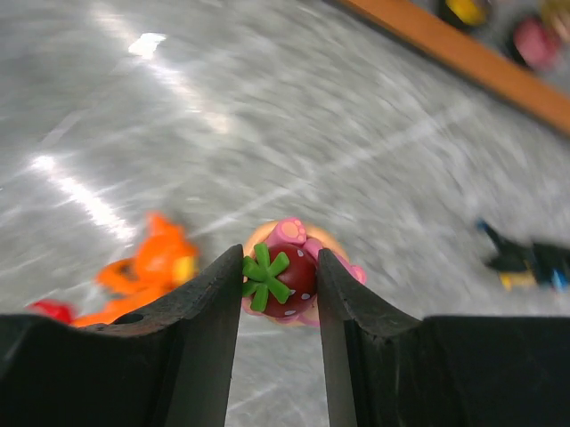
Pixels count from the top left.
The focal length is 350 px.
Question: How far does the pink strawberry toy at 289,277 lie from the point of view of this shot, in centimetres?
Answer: It's roughly 13.9 centimetres from the lens.

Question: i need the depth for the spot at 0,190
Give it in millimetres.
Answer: I'd say 222 millimetres.

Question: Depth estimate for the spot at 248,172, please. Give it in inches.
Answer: Close to 9.8 inches.

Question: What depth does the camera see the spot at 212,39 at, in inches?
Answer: I'd say 9.5 inches.

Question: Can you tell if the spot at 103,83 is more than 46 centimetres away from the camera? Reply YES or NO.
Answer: NO

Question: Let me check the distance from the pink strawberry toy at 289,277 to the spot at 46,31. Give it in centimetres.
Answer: Best guess: 22.9 centimetres.

